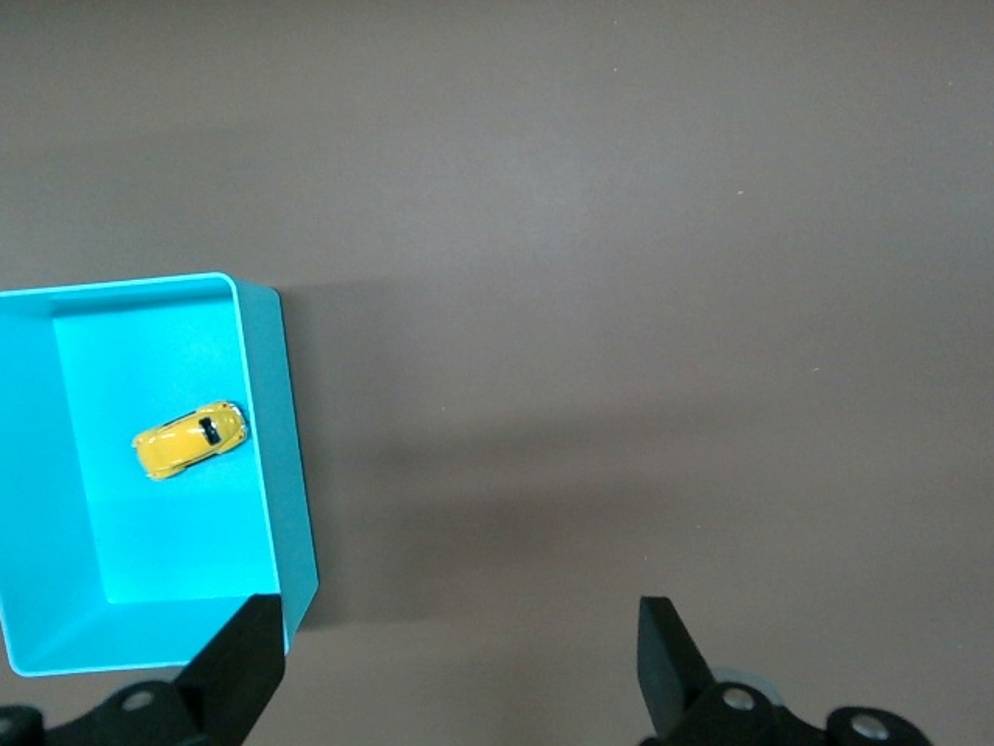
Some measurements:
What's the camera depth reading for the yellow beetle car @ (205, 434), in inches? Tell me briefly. Looking through the camera, the yellow beetle car @ (205, 434) is about 21.3 inches away.
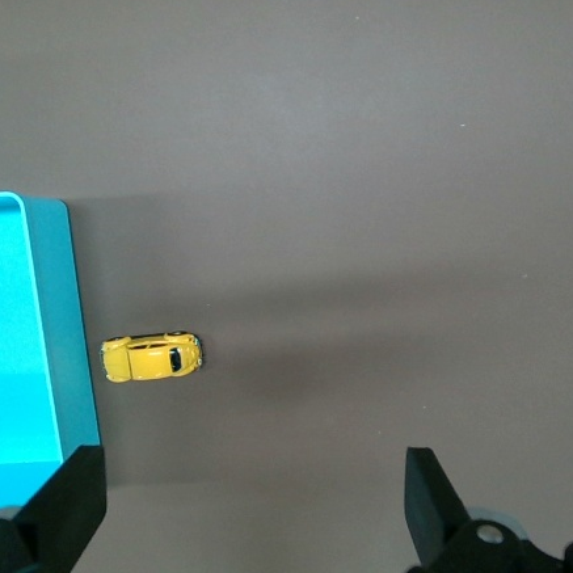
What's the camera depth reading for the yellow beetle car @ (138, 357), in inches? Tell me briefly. Looking through the camera, the yellow beetle car @ (138, 357) is about 21.2 inches away.
